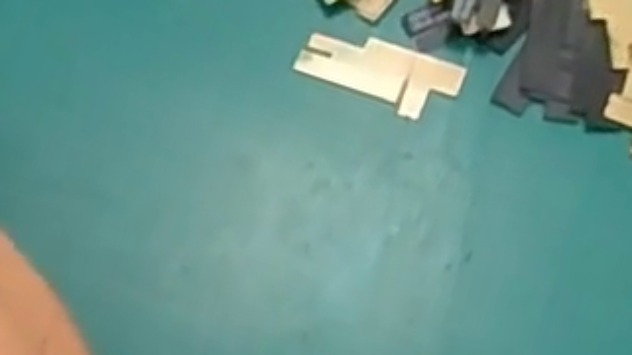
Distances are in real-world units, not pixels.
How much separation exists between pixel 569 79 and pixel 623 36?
0.063ft

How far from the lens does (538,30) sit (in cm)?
28.5

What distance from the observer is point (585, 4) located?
284 millimetres

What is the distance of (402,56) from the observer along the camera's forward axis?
0.931 feet

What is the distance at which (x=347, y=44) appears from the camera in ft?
0.933

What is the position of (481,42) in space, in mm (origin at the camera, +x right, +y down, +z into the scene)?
(42, -34, 284)

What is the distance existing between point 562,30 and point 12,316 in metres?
0.150

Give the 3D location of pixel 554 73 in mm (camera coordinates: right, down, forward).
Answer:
(59, -26, 277)

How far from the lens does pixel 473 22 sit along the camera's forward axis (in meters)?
0.279

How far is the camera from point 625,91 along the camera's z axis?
27.5 centimetres

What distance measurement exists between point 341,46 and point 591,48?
0.063 meters

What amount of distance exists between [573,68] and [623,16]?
0.76 inches

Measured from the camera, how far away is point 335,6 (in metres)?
0.289

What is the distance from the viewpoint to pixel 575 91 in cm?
27.6

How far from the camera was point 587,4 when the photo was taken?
283 millimetres

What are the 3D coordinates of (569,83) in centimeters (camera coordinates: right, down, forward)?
(6.3, -2.3, 27.7)
